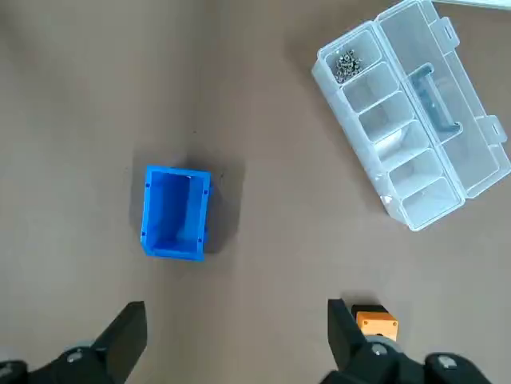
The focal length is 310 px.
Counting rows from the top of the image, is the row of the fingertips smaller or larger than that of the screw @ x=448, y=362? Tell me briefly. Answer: The row number is smaller for the fingertips.
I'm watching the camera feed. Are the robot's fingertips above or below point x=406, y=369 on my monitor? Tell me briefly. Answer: In the camera image, the robot's fingertips are above point x=406, y=369.
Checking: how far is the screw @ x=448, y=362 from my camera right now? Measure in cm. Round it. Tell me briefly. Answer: 9 centimeters.
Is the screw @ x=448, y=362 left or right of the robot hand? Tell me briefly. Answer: Right, I think.
